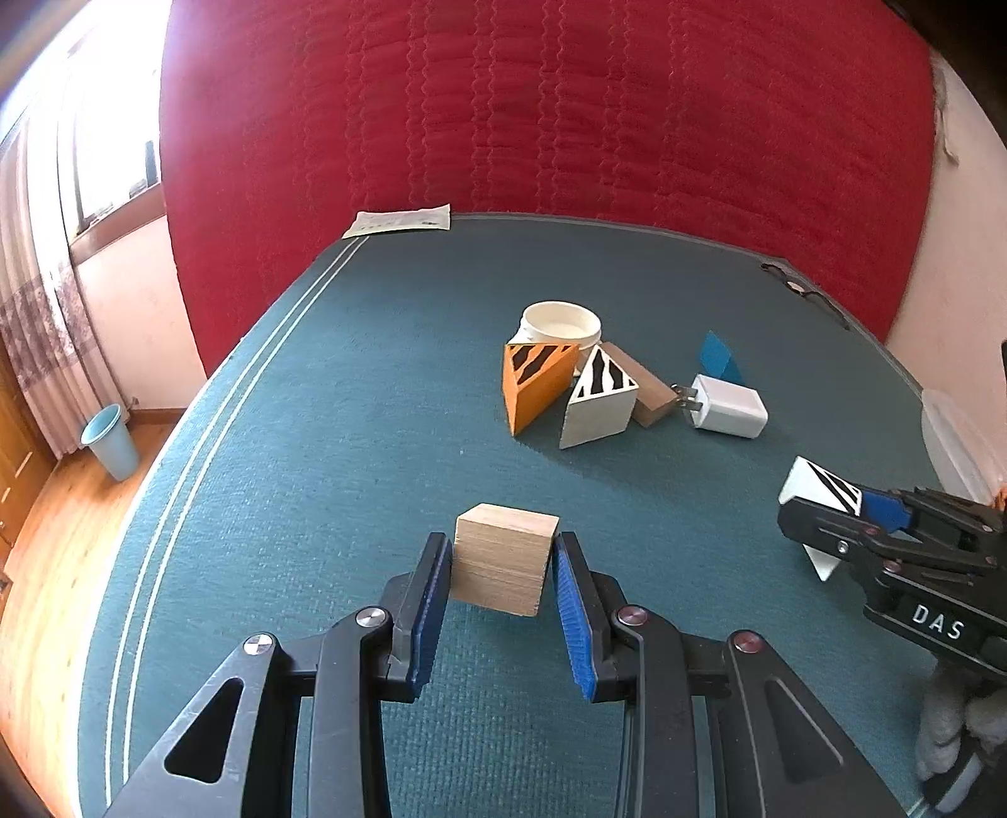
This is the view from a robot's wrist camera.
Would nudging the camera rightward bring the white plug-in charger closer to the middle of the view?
yes

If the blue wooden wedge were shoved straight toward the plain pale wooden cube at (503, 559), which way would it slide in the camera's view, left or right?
left

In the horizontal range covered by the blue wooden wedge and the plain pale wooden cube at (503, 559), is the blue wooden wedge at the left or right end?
right

